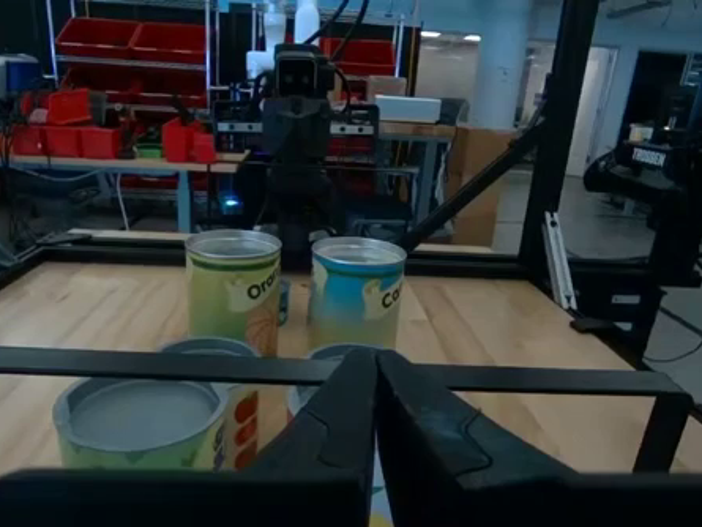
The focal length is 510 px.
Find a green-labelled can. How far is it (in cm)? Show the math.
Location: (134, 425)
Opposite edges: (54, 423), (219, 425)
Span in the image = sqrt((219 - 54)^2 + (425 - 423)^2) = 165 px
Actual span: about 5.8 cm
Distance = focal length * actual span / span in the image = 510 * 5.8 / 165 = 17.9 cm
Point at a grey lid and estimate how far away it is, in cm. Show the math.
Location: (226, 245)
Opposite edges: (186, 244), (281, 244)
Span in the image = 281 - 186 = 95 px
Actual span: about 6.6 cm
Distance = focal length * actual span / span in the image = 510 * 6.6 / 95 = 35.4 cm
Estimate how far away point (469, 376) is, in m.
0.134
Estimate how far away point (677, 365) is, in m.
2.839
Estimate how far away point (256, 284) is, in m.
0.347
